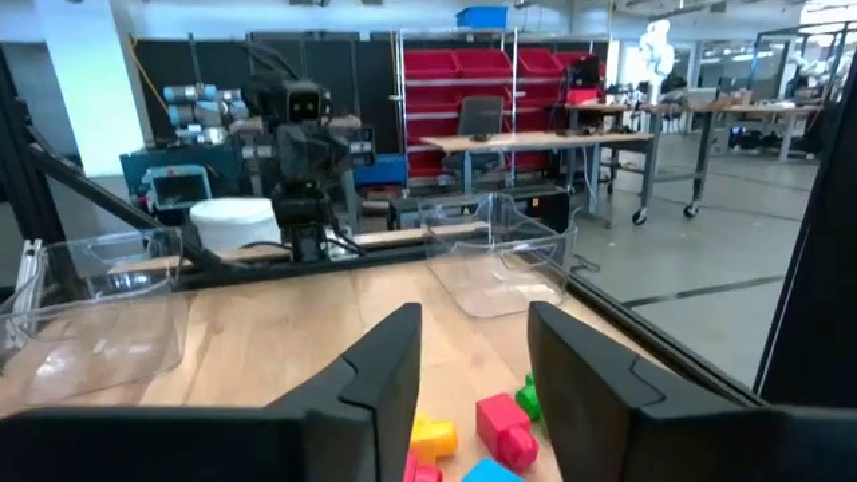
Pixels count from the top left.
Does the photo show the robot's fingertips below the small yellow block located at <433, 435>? no
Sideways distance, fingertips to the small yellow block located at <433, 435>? 1.0 cm to the left
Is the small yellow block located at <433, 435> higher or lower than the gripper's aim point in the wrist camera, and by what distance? 20.8 cm down
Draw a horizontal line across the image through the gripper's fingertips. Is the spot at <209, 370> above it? no
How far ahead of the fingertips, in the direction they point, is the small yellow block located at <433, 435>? 17.1 cm
